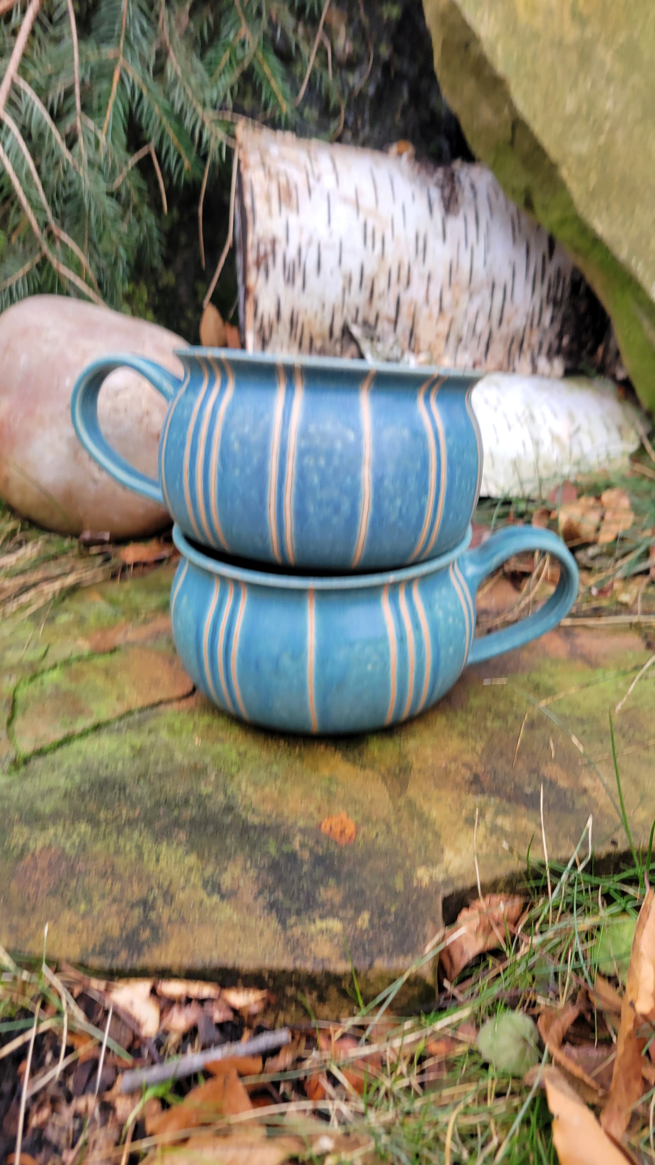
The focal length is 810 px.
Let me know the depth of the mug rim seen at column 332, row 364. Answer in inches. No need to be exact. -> 10
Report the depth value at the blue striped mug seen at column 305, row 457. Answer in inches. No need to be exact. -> 10
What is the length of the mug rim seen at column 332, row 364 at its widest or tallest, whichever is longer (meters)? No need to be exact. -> 0.10
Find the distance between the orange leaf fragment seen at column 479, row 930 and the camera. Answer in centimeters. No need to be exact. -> 26
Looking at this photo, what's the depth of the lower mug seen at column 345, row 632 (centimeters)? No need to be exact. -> 28
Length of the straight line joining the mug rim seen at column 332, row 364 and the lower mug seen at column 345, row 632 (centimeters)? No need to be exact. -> 9
